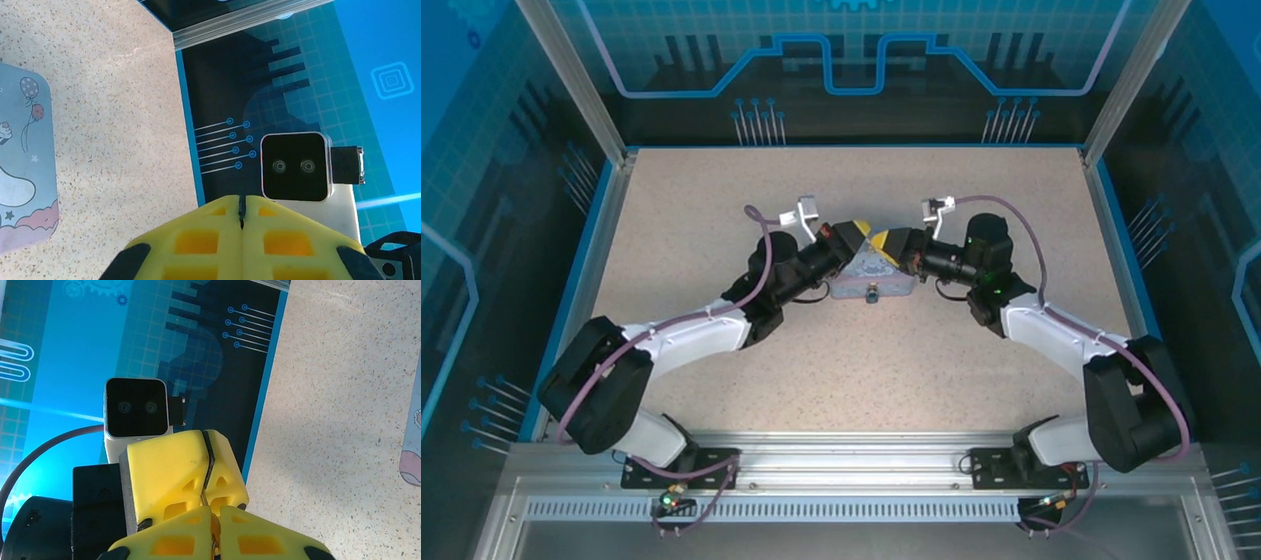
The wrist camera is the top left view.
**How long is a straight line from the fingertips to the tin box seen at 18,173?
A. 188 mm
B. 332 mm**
A

